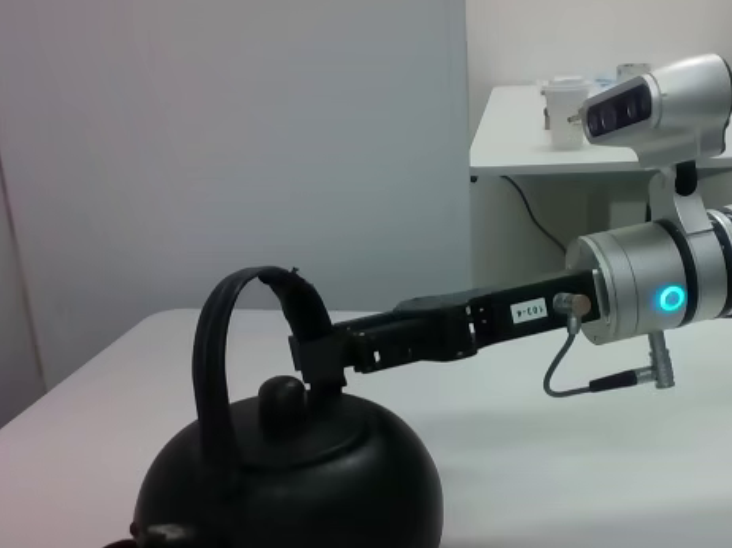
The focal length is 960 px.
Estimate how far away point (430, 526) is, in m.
0.415
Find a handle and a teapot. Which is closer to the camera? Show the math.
Handle: pixel (303, 304), depth ≈ 42.5 cm
Teapot: pixel (285, 532), depth ≈ 37.4 cm
Depths: 37.4 < 42.5
Closer: teapot
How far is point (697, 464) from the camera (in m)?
0.553
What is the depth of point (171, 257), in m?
0.832
